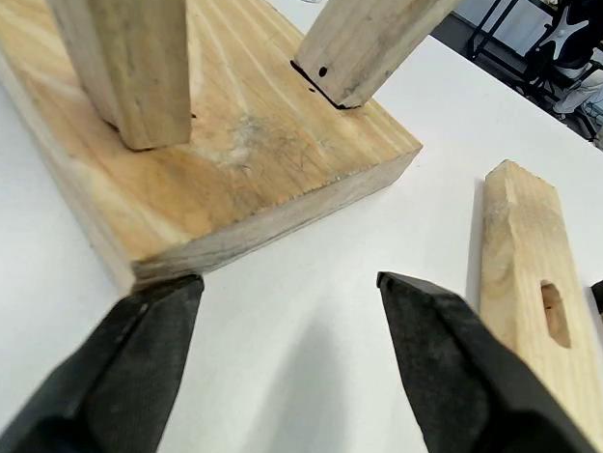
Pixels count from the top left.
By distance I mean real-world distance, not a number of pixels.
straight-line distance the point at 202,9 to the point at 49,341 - 17.2 cm
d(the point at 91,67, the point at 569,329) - 21.1 cm
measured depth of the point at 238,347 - 10.0 cm
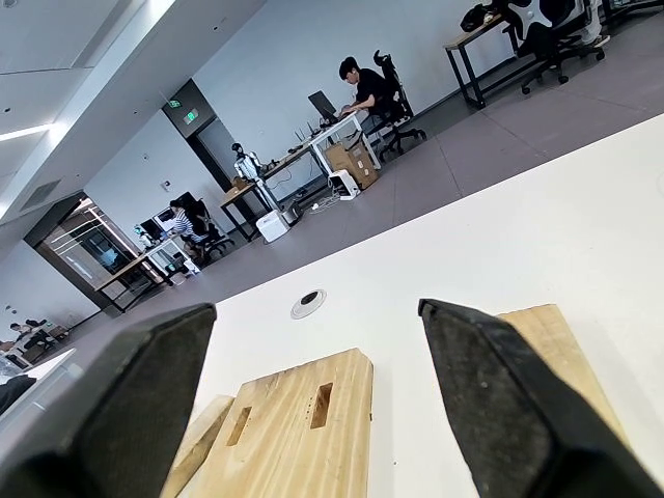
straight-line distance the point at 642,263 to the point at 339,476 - 24.4 cm
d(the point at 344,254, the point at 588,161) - 31.0 cm
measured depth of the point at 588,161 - 33.3 cm
